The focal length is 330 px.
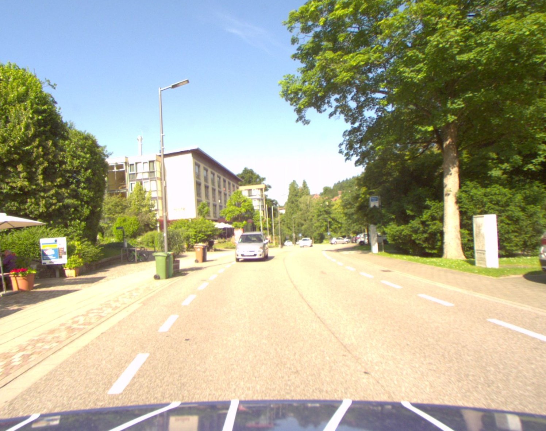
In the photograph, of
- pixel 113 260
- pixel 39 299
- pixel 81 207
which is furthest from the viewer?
pixel 113 260

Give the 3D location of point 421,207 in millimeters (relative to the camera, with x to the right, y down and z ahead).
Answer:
(7232, -346, 17637)

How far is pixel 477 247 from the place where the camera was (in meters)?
11.3

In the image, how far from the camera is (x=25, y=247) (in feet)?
40.7

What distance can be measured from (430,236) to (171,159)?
4127cm

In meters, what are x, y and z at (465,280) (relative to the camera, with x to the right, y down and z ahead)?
(5.34, 1.88, 10.02)

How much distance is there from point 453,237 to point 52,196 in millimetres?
17818

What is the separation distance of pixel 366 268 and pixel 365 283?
402 centimetres

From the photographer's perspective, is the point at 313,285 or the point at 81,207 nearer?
the point at 313,285

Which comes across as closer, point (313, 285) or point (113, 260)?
point (313, 285)

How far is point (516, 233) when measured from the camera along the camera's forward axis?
14.4 meters

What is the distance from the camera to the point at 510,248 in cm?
1469

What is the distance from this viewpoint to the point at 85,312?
6.83 m

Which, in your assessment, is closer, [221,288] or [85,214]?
[221,288]

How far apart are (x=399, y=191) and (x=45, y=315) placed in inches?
716

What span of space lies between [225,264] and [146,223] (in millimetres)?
23863

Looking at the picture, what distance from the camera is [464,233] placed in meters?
15.8

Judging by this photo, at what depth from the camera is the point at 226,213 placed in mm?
54239

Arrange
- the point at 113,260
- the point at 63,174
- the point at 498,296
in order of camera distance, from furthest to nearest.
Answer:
1. the point at 113,260
2. the point at 63,174
3. the point at 498,296

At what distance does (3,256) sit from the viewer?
10.1 meters

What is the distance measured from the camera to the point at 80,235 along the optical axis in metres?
14.4

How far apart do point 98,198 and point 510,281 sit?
16.6 m

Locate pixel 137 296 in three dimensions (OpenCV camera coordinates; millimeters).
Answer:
(-3689, 2201, 8491)
